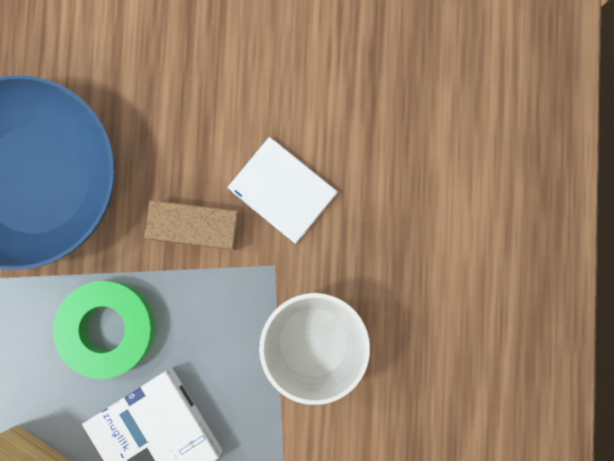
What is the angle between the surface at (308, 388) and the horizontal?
78°
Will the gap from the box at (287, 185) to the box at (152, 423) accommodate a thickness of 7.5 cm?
Yes
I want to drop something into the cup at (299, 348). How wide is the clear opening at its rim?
6.5 cm
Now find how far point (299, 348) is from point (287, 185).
11.4 cm
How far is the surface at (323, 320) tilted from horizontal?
0°
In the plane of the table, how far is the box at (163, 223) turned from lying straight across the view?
7°
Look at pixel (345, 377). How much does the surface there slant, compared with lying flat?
82°
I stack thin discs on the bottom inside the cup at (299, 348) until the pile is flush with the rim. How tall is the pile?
4.9 cm
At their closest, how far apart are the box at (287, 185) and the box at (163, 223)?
0.8 cm
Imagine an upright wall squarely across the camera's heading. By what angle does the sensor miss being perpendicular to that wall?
4°
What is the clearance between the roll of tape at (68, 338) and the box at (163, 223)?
3.6 cm
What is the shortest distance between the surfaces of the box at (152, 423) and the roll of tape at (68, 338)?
1.4 cm
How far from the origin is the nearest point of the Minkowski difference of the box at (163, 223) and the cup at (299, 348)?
5.2 cm
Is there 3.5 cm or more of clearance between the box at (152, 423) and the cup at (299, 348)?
Yes
